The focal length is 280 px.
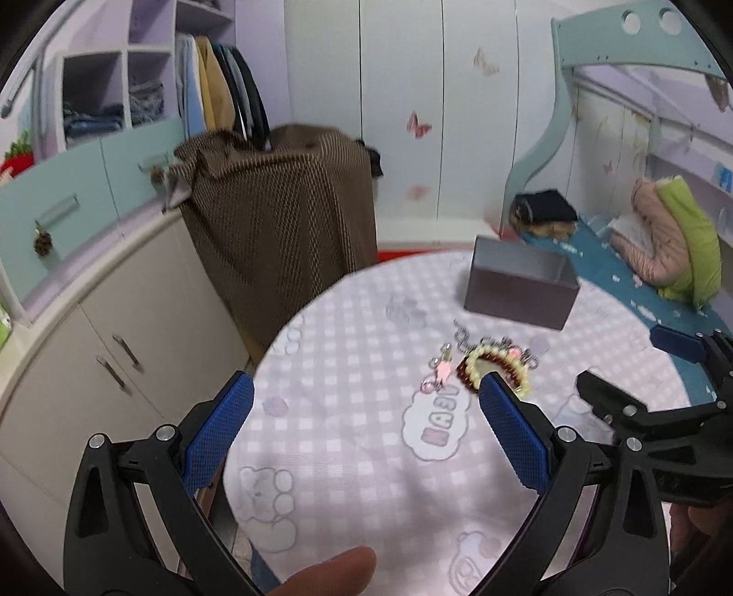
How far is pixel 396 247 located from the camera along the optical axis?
1.220 m

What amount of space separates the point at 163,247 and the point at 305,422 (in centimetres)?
65.9

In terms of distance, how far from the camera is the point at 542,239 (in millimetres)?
1118

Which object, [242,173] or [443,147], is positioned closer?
[242,173]

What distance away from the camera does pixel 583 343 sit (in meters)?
0.278

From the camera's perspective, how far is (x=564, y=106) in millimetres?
949

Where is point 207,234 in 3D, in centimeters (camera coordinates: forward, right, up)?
(74.7, -48.8, 18.3)

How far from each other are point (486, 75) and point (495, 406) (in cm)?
150.7

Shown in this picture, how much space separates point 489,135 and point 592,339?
4.147ft

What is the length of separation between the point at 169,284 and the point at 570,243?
1.615m

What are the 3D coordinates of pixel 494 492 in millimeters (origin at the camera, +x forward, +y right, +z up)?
(164, 100, -156)

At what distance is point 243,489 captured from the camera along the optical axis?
0.173 meters

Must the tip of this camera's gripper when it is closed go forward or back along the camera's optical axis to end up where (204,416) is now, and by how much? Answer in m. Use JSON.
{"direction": "back", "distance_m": 0.057}

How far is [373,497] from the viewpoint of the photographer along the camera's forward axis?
0.173 metres

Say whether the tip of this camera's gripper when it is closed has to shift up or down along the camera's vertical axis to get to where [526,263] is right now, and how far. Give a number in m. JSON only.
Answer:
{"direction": "up", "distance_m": 0.080}

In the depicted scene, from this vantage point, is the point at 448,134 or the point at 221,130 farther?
the point at 448,134

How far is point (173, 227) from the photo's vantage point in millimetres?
636

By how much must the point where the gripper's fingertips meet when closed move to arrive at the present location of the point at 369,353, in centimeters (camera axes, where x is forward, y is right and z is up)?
(16.9, 0.2, -2.8)

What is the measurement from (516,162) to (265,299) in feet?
4.483

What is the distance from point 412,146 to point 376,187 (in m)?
0.281

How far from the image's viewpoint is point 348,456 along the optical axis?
204mm

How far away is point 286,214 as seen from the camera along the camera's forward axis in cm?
68.2

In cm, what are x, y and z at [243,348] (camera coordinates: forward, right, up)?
(104.9, -50.0, -21.8)

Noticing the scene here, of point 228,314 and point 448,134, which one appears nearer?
point 228,314

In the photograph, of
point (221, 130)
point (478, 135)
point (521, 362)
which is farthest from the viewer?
point (478, 135)

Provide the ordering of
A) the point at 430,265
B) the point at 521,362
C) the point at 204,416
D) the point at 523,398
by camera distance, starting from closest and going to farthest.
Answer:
the point at 204,416
the point at 523,398
the point at 521,362
the point at 430,265

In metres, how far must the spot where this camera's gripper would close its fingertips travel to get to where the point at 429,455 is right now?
0.130
